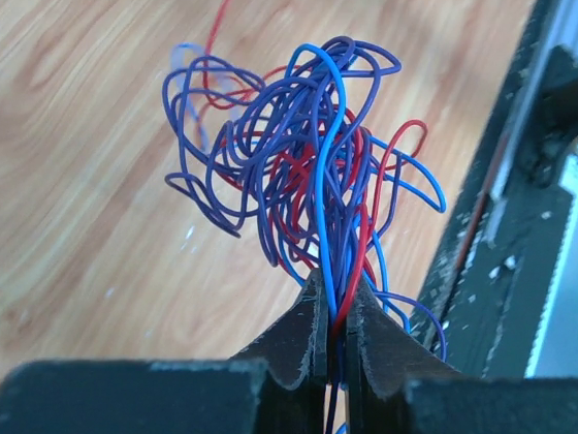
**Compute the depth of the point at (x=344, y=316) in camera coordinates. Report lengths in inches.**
Around 4.3 inches.

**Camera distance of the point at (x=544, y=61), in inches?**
21.2 inches or so.

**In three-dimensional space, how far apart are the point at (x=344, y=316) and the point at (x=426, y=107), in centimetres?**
Roughly 40.3 centimetres.

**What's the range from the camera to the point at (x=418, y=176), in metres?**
I'd estimate 0.443 metres.

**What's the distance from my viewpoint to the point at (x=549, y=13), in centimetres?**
About 56.6 centimetres from the camera.

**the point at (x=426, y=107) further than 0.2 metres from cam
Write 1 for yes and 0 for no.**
1

